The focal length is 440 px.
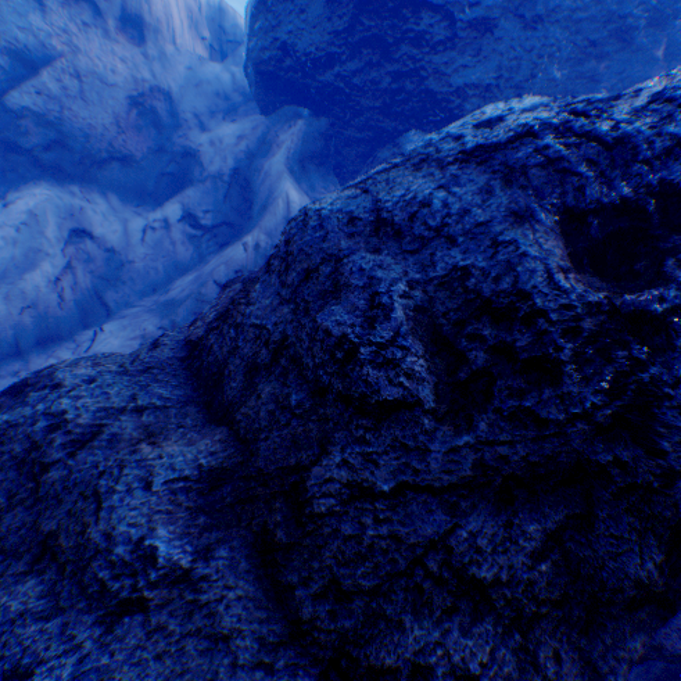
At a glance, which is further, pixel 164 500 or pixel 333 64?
pixel 333 64

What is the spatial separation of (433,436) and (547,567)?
0.61m

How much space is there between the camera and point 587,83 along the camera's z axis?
19.3ft

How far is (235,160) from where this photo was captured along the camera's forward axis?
748 cm

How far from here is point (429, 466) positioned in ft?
5.42

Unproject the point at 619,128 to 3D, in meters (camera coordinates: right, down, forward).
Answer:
(1.32, -1.00, 2.00)

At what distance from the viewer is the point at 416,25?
17.8ft

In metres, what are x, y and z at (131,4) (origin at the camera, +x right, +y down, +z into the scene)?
(-3.33, -5.37, 7.17)

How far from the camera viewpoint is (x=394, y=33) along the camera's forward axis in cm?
557

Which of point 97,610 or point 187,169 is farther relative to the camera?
point 187,169

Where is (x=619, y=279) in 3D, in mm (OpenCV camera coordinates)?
(1274, -278, 1948)

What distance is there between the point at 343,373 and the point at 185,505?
0.88m

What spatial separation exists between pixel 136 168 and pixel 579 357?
7.96m

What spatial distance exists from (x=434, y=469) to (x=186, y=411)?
1366 millimetres

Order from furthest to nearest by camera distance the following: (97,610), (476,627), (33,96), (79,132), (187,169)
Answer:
1. (187,169)
2. (79,132)
3. (33,96)
4. (97,610)
5. (476,627)

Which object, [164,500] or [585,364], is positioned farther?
[164,500]

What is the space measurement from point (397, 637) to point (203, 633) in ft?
2.40

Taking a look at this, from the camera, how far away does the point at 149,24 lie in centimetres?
743

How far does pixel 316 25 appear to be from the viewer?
5842 mm

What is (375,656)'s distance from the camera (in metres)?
1.56

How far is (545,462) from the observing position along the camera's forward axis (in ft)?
5.20

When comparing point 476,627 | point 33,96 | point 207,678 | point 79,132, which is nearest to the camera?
point 476,627

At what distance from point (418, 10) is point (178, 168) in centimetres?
468
